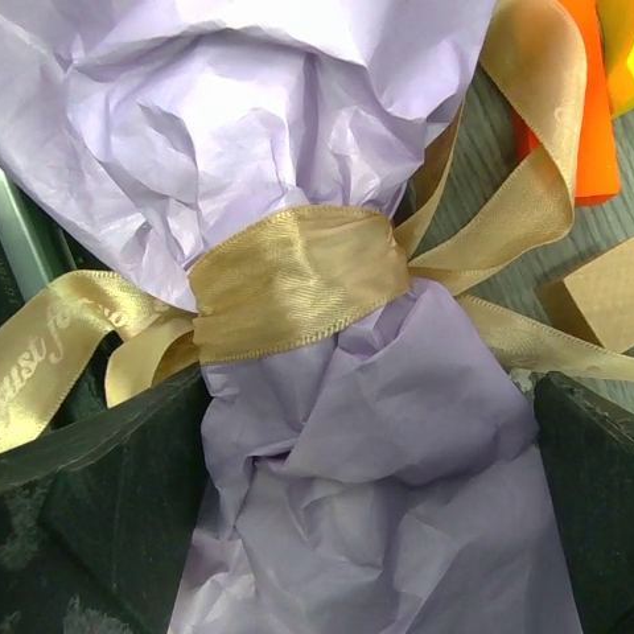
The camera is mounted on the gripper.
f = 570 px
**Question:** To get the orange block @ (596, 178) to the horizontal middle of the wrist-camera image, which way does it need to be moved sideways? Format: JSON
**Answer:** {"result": "left"}

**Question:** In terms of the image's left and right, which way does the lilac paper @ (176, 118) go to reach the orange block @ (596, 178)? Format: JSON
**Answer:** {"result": "right"}

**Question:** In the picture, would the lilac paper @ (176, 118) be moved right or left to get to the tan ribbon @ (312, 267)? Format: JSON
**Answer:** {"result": "right"}

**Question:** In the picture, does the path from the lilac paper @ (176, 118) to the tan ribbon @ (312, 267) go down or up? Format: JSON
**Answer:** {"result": "down"}

